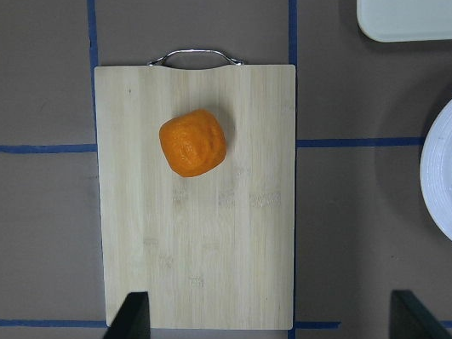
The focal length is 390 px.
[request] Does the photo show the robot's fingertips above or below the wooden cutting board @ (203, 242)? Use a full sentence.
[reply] The robot's fingertips appear below the wooden cutting board @ (203, 242) in the photo.
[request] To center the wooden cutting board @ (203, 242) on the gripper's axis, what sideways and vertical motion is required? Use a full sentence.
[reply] The in-plane displacement from the gripper axis to the wooden cutting board @ (203, 242) amounts to 2.1 inches to the left and 3.1 inches down.
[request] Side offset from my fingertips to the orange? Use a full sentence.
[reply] The horizontal offset in the image from the tool tip to the orange is 2.3 inches to the left.
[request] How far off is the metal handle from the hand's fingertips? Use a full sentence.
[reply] Distance from the claw tips to the metal handle is estimated at 14.7 inches.
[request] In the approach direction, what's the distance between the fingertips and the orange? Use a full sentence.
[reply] In the gripper's forward direction, the gap from the tips to the orange measures 10.4 inches.
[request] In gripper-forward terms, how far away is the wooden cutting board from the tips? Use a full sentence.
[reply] To be level with the wooden cutting board, the gripper must still advance 12.8 inches.
